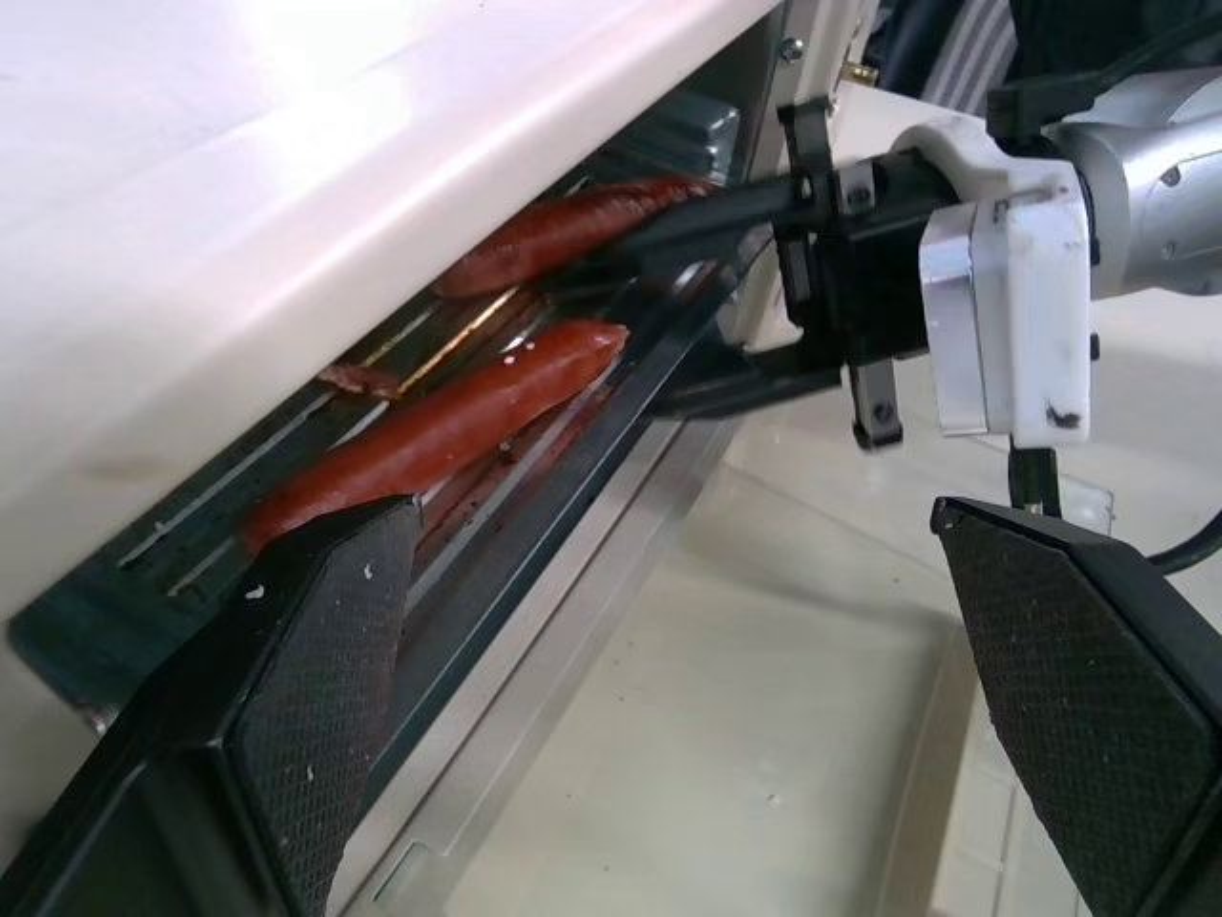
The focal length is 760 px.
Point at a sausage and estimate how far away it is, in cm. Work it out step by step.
Position in the image: (440, 434)
Endpoints: (247, 544), (624, 328)
Size in the image = √((624 - 247)² + (544 - 328)²) = 434 px
Actual size ≈ 9.8 cm
Distance = focal length · actual size / size in the image = 760 · 9.8 / 434 = 17.2 cm
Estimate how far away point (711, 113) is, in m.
0.239
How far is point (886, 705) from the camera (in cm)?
24.4
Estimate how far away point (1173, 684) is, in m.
0.061
